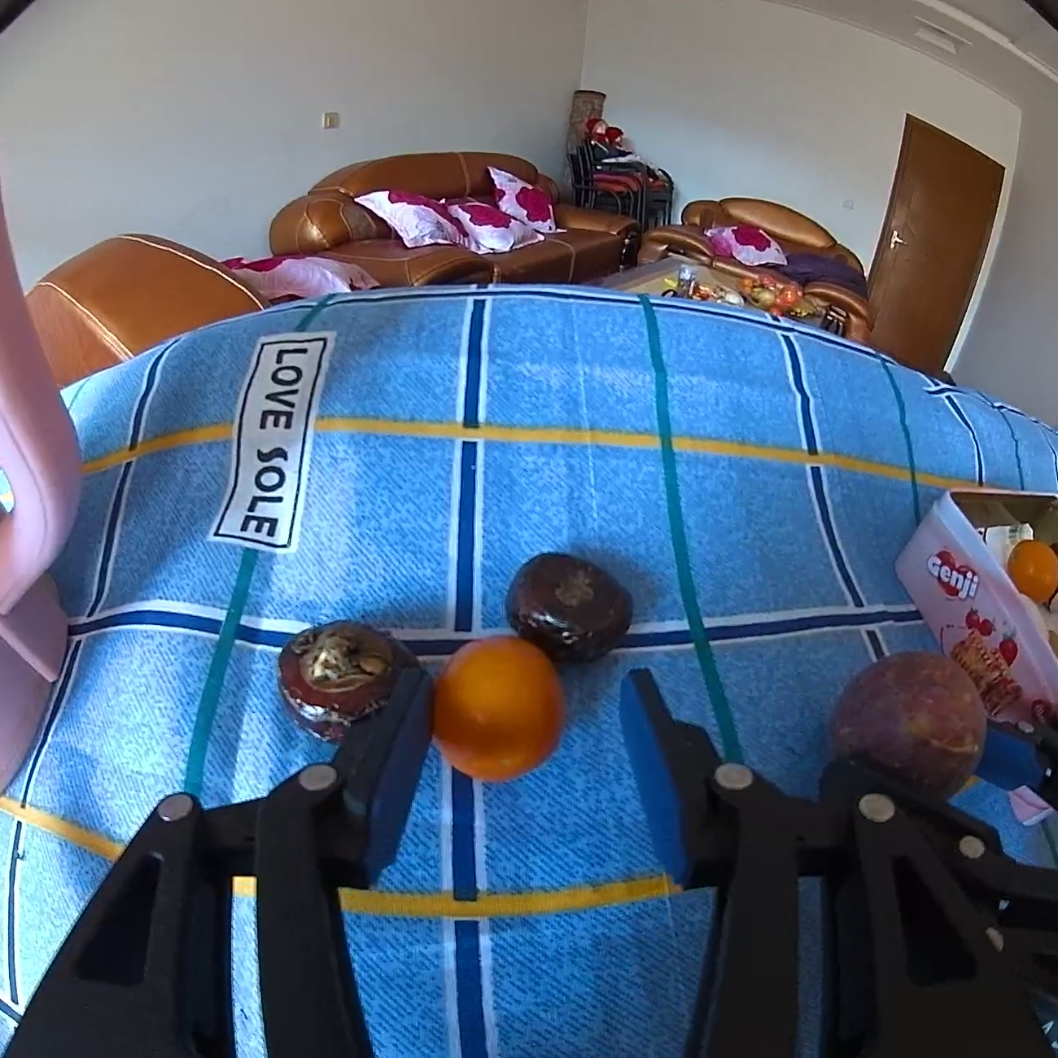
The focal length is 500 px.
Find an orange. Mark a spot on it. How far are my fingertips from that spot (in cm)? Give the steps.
Where the fingertips would meet: at (526, 686), depth ≈ 13.1 cm
Orange: at (499, 696), depth ≈ 11.0 cm
Ahead = object depth - fingertip depth = 11.0 - 13.1 = -2.1 cm
Right of the fingertips ≈ -0.6 cm
Down from the fingertips ≈ -0.3 cm
Total distance = √(ahead² + right² + down²) = √((-2.1)² + (-0.6)² + (-0.3)²) = 2.2 cm
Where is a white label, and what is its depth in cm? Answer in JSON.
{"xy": [277, 402], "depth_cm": 17.4}
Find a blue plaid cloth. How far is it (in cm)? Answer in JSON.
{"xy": [747, 468], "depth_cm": 19.9}
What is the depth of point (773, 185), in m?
2.685
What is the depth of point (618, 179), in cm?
277.8
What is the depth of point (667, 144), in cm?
282.3
